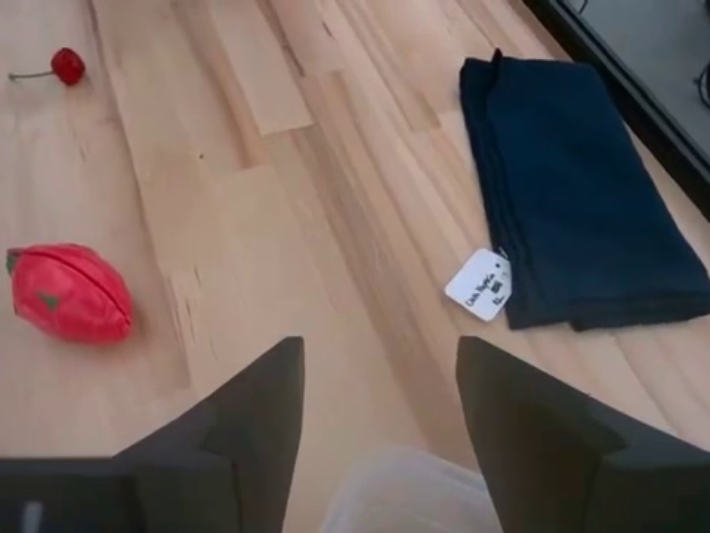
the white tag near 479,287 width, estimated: 3.4 cm.
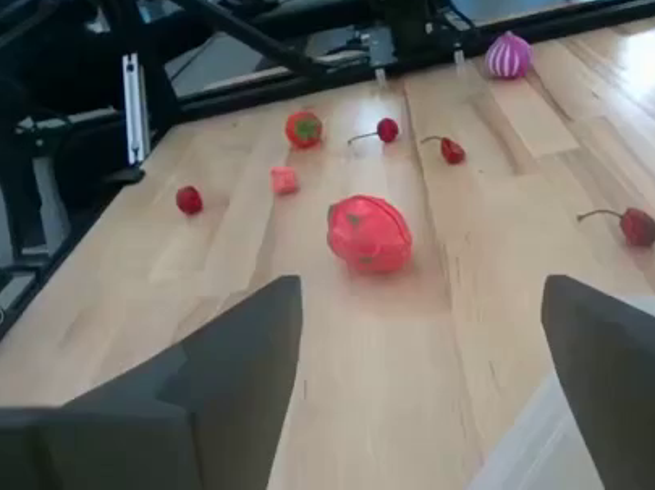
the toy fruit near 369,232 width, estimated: 5.5 cm.
